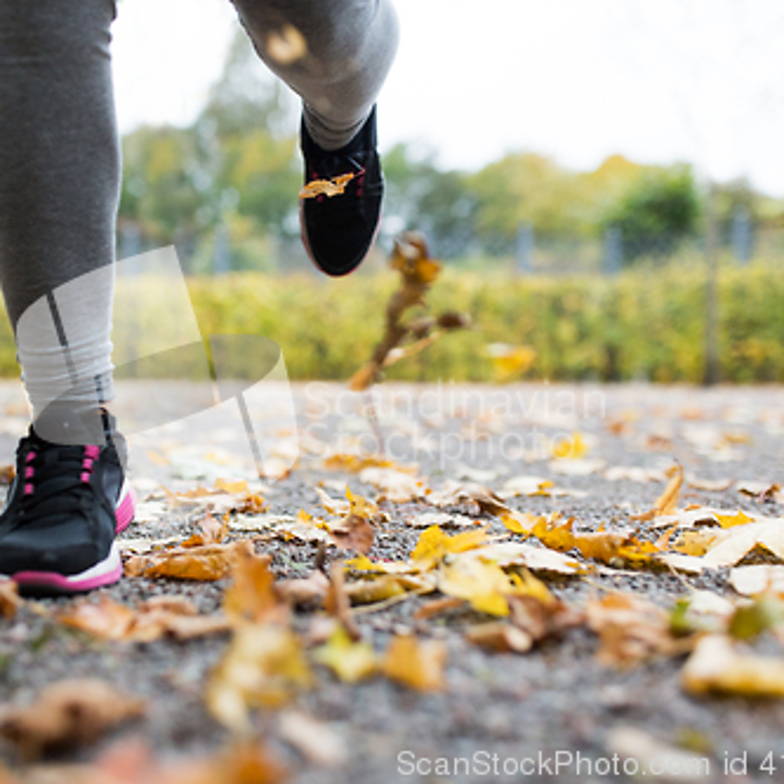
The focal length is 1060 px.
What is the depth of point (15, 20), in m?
0.839
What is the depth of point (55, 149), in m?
0.849
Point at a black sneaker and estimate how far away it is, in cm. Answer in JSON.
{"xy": [342, 201], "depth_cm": 110.7}
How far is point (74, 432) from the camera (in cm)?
89.9
